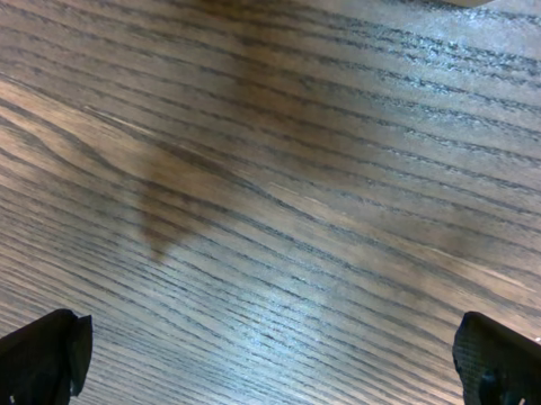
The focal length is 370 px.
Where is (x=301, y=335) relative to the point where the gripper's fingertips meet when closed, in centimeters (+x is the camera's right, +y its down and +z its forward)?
(1.4, 1.2, 3.0)

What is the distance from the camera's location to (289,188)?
10.8 cm

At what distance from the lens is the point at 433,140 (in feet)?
0.33

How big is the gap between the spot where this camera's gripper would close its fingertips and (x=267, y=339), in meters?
0.03

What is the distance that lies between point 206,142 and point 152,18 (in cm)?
3.5

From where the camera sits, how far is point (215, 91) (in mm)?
100

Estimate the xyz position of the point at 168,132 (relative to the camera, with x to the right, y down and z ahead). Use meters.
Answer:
(-0.030, -0.020, 0.105)

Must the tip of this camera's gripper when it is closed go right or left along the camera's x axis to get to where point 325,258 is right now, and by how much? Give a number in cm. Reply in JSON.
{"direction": "right", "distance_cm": 2.0}

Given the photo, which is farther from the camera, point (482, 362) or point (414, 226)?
point (414, 226)

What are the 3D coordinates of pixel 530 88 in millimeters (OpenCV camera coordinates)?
(66, -29, 93)

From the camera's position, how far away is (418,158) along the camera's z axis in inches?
4.00

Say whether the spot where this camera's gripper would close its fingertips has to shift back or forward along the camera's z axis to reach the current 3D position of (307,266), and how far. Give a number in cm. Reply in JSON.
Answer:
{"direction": "forward", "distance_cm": 2.1}

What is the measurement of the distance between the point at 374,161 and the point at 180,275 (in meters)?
0.07

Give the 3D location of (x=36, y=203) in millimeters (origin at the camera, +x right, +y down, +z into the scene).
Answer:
(-76, 0, 117)

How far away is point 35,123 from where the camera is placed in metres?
0.11

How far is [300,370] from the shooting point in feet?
0.43

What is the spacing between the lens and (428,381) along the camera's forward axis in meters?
0.13

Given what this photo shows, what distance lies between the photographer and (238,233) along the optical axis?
0.11 meters

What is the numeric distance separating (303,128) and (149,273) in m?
0.07

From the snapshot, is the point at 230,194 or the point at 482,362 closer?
the point at 482,362

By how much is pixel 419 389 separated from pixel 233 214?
0.297ft

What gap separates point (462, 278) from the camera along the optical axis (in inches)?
4.43
